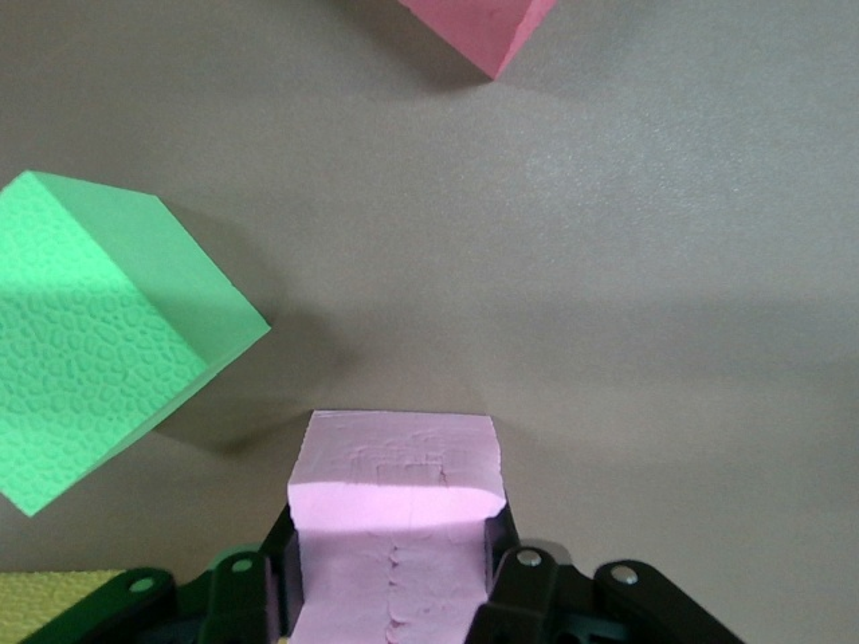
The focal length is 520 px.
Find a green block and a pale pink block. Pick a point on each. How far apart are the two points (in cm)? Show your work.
Green block: pixel (121, 318), depth ≈ 11.8 cm
Pale pink block: pixel (373, 470), depth ≈ 13.5 cm
Difference across the image ≈ 6.8 cm
Depth difference = 13.5 − 11.8 = 1.7 cm
Distance = √(difference across the image² + depth difference²) = √(6.8² + 1.7²) = 7.0 cm
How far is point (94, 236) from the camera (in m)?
0.118
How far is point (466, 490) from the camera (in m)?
0.126
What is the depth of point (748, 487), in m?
0.199
